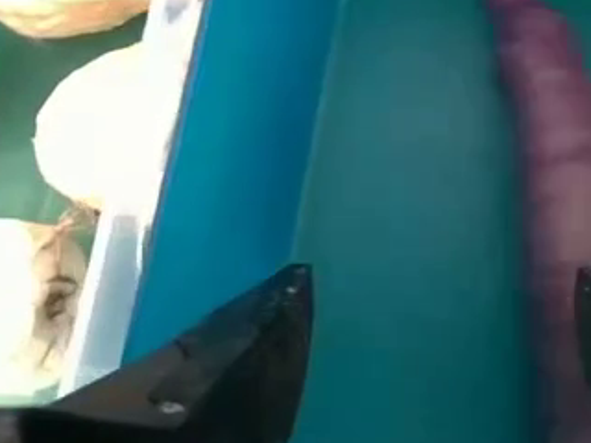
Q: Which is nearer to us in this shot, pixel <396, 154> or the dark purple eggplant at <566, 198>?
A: the dark purple eggplant at <566, 198>
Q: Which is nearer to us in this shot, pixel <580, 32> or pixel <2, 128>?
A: pixel <580, 32>
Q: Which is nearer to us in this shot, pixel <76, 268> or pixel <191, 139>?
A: pixel <191, 139>
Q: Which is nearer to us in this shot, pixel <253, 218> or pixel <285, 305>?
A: pixel <285, 305>
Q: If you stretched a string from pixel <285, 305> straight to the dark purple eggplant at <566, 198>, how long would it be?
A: 7.4 centimeters
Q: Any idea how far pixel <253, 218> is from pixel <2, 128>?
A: 9.0 centimeters
